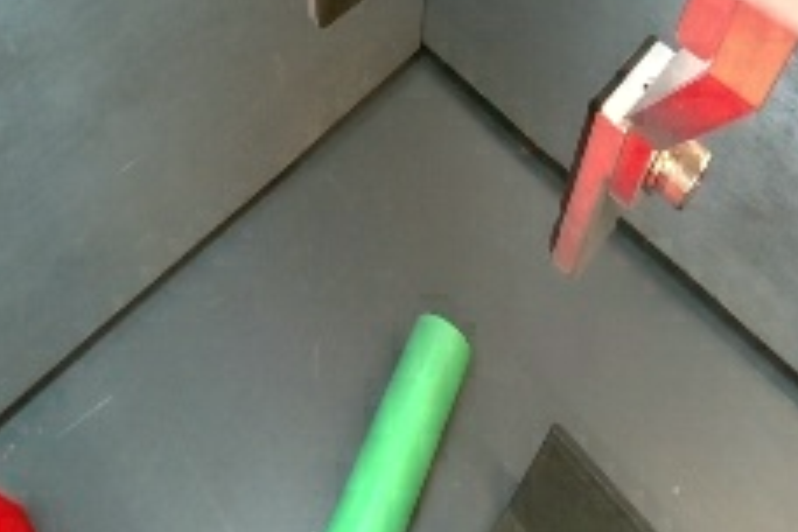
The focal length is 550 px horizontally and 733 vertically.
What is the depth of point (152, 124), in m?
0.31
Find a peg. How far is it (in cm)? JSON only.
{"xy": [400, 456], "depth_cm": 25.0}
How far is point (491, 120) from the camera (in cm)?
38.5
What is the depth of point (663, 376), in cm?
29.9
